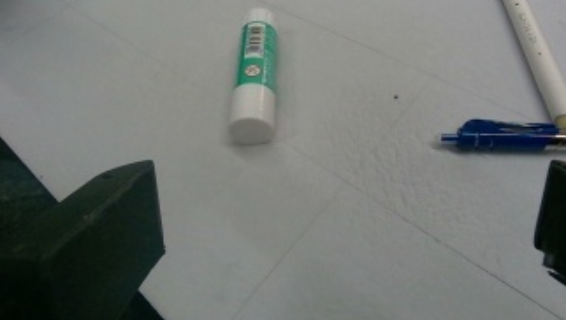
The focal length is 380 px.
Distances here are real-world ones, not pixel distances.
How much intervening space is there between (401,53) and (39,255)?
237 millimetres

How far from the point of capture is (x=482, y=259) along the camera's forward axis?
17.0 centimetres

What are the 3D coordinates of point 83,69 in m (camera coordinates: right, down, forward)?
(-0.150, -0.069, 0.297)

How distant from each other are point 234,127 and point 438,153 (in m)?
0.113

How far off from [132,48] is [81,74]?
1.64 inches

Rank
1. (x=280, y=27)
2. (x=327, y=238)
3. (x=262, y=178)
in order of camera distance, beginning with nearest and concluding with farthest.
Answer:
(x=327, y=238), (x=262, y=178), (x=280, y=27)

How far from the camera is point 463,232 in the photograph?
178 mm

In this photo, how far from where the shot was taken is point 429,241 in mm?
179

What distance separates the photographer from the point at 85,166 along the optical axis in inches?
9.71

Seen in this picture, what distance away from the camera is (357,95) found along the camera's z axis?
0.234m

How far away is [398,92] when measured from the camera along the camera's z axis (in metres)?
0.230

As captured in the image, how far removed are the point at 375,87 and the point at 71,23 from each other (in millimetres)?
266

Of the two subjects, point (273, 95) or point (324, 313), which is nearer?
point (324, 313)

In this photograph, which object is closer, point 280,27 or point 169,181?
point 169,181

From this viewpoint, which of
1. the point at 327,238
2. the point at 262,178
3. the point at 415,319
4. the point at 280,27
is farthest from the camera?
the point at 280,27

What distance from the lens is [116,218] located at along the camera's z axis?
0.242ft

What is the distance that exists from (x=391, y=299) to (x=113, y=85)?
0.770 feet

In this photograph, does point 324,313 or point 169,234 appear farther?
point 169,234

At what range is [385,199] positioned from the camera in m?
0.195

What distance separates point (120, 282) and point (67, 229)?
17 millimetres

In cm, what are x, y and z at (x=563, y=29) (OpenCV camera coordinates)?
(18.3, -8.6, 23.3)

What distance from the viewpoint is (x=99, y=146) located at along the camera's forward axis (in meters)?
0.253

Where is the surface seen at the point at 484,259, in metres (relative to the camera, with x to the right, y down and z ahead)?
(0.093, 0.046, 0.170)
